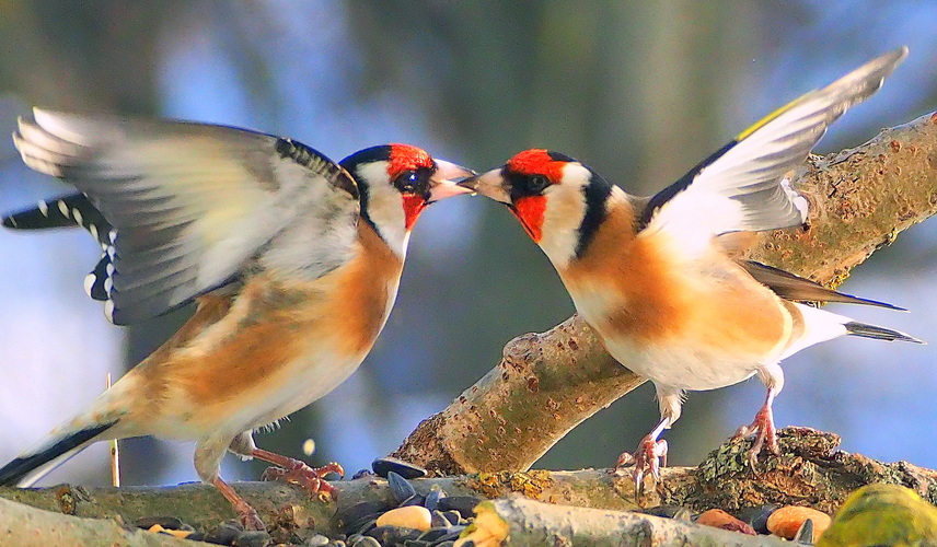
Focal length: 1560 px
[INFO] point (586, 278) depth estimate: 35cm
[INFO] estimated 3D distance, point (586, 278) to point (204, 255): 9cm
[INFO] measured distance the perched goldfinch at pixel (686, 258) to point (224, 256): 10cm
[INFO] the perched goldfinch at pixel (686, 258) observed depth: 36cm
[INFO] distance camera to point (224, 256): 33cm
